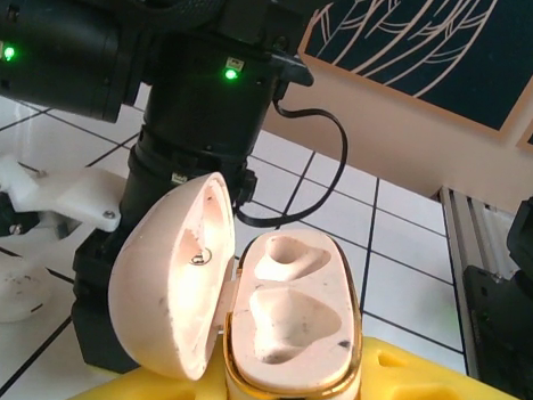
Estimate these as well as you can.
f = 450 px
Input: If this image were mirrored left-to-right, would the white disc located at 7,292 then be to the right or left of the lid located at 174,263?
A: left
B: right
Output: B
Input: Does a push to the left in the image carry the lid located at 174,263 away from or toward the white disc located at 7,292?
A: away from
B: toward
Output: B
